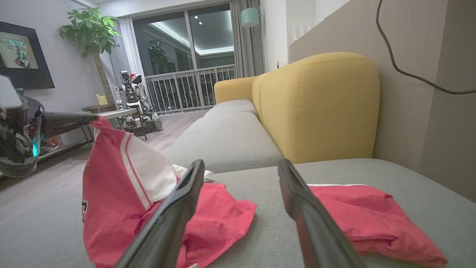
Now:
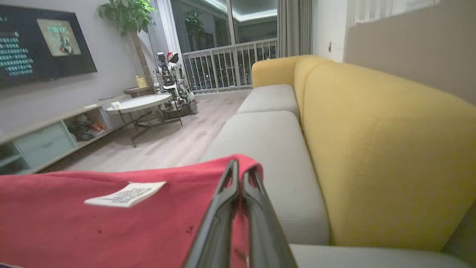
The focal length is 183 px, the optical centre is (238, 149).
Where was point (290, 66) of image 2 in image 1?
[248, 83]
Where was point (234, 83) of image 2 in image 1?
[198, 104]
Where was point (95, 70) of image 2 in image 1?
[52, 86]
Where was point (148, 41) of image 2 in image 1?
[110, 64]
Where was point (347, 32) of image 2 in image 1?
[289, 49]
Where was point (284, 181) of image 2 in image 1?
[247, 141]
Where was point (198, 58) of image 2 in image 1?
[161, 81]
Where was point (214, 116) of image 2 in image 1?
[179, 131]
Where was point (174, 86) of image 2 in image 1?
[138, 103]
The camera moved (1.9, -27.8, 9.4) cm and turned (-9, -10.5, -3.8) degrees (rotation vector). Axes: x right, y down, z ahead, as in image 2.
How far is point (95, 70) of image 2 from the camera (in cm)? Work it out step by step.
Match in image 1: (52, 86)
Lens distortion: too large to triangulate
Depth by eye ~ 239.1 cm
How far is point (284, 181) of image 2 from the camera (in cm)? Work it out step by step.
Match in image 1: (247, 141)
Lens distortion: small
With the camera's turn undone = (247, 141) rotated by (9, 10.5, 3.8) degrees = (283, 113)
Shift in y = 113 - 181 = -68 px
Pixels from centre = 113 - 149 = -36 px
Depth = (focal length * move down - pixels from centre * move ahead) / shift = (183 * (-27.8) - (-36) * 9.4) / (-68) = (-5087.4 - (-338.4)) / (-68) = -4749 / (-68) = 69.8 cm
